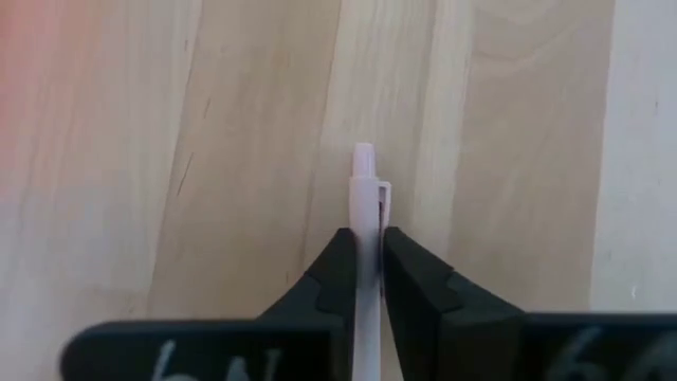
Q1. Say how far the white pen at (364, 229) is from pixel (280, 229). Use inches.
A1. Approx. 1.0 inches.

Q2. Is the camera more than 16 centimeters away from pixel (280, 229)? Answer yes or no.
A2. No.

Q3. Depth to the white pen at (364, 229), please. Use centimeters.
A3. Approx. 10.5 centimeters.

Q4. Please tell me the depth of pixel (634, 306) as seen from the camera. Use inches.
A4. Approx. 4.0 inches.

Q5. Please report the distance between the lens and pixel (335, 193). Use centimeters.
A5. Approx. 10.6 centimeters.

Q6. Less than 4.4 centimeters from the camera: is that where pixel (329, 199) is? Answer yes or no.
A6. No.

